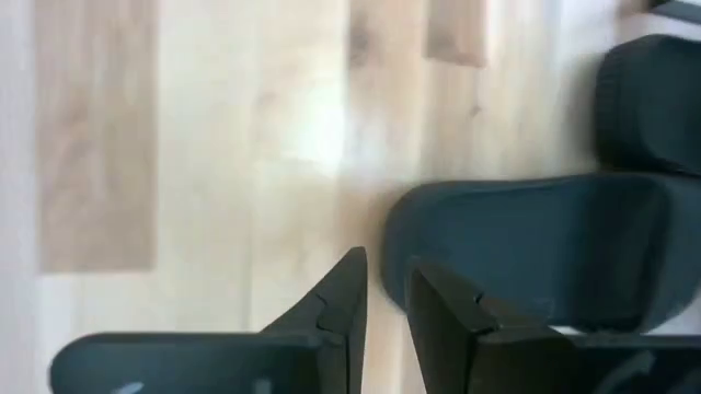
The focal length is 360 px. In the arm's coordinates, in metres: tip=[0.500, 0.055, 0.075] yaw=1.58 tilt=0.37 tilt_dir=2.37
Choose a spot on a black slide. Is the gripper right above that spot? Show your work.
Black slide: pixel (537, 251)
Where the gripper would land: (329, 218)
Gap right in the picture ≈ 0.114 m
Gap up in the picture ≈ -0.020 m
Picture right, in the arm's axes = (cos(yaw), sin(yaw)) = (cos(1.58), sin(1.58)) = (-0.009, 1.000)
Picture up, in the arm's axes = (-sin(yaw), cos(yaw)) = (-1.000, -0.009)
Move = gap right × picture right + gap up × picture up = 0.114 × (-0.009, 1.000) + (-0.020) × (-1.000, -0.009) = (0.019, 0.114) m
Goal = tip + move = (0.500, 0.055) + (0.019, 0.114) = (0.519, 0.169) m
Length of the move = √(0.019² + 0.114²) = 0.116 m
Lined up (within 0.02 m)? 0.116 ≥ 0.02, so no
